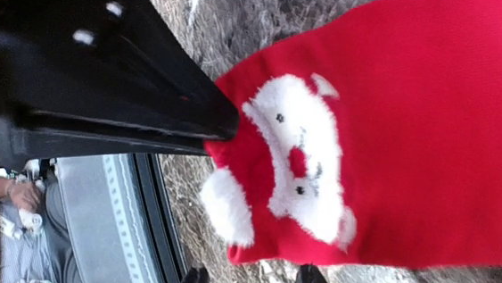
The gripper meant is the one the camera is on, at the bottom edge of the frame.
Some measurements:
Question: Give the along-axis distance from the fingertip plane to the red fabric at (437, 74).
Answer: approx. 2.6 cm

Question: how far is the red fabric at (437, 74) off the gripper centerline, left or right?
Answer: right by 5.1 cm

